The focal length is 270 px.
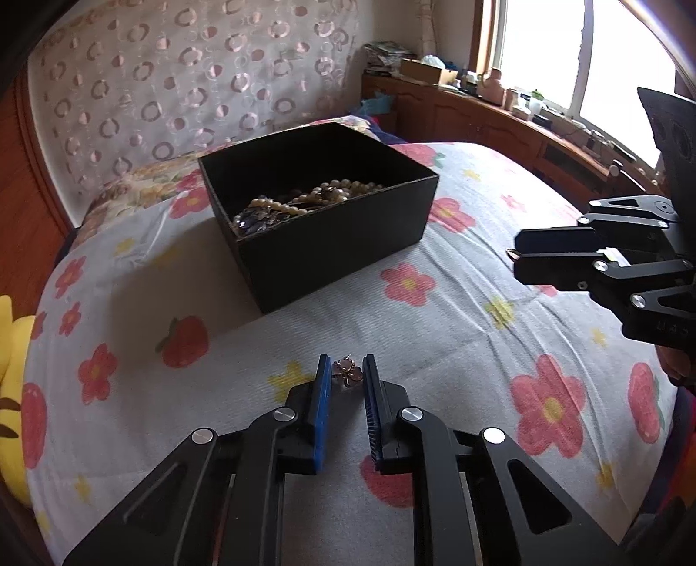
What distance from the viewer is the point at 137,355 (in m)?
0.126

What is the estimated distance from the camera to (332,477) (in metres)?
0.098

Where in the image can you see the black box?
[319, 204]

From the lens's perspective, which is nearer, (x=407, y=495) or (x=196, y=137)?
(x=407, y=495)

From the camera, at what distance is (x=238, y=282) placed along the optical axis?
164 millimetres

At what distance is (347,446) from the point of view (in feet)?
0.353

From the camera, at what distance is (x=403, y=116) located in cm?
152.0

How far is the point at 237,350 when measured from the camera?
0.135 metres

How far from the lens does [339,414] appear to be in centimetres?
11.7

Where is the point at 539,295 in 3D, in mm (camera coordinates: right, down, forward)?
(146, 0, 165)

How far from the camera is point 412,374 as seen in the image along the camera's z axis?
0.130 meters

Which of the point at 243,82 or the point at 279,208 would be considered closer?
the point at 279,208

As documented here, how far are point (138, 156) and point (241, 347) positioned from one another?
2.020 metres

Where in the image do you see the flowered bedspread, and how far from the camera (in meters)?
(435, 348), 0.139 meters

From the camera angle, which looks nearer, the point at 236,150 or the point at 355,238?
the point at 355,238

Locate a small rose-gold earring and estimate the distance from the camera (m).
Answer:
[348,372], 0.124 m

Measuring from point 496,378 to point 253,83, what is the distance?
2059 millimetres

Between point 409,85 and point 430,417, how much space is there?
6.337ft

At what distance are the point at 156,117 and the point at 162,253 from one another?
1.844 meters

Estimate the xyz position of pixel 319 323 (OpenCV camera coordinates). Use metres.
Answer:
(-0.015, 0.015, 0.147)
